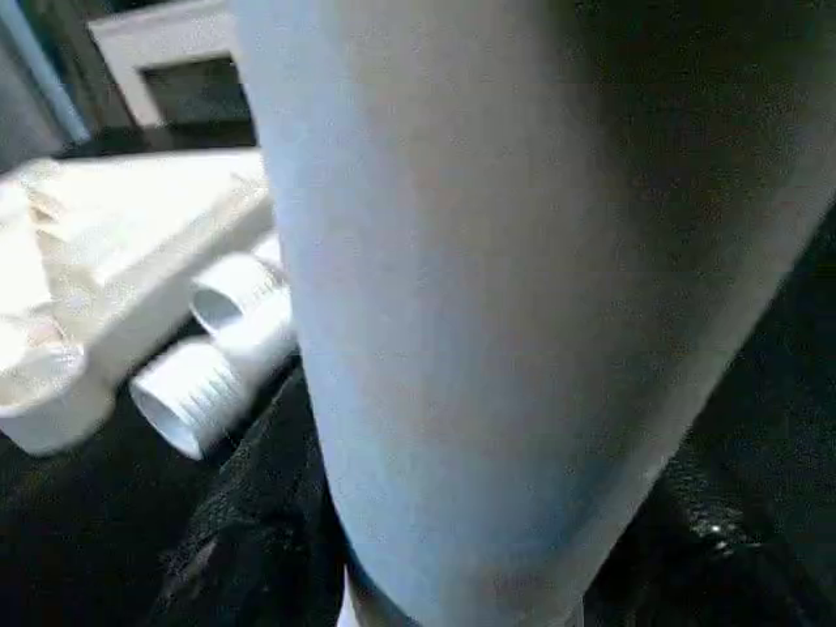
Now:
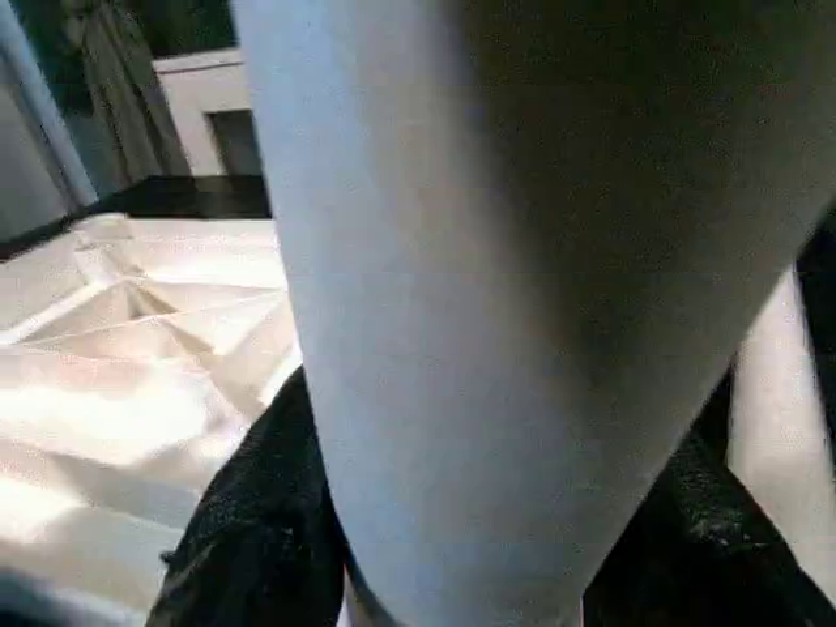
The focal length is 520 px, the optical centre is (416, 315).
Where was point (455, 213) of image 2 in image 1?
out of view
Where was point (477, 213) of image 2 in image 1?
out of view
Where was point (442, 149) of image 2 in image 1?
out of view
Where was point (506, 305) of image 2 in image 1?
out of view
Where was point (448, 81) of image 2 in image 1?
out of view
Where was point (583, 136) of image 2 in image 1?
out of view
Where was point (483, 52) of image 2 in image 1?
out of view
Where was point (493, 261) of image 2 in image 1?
out of view
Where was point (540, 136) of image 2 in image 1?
out of view
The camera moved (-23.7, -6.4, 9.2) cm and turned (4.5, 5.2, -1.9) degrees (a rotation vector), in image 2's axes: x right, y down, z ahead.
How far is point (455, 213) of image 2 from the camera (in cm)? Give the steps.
Match in image 1: out of view, so can't triangulate
Depth by eye ≈ 4.2 cm
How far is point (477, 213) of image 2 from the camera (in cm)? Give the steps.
Match in image 1: out of view, so can't triangulate
Depth by eye ≈ 4.2 cm
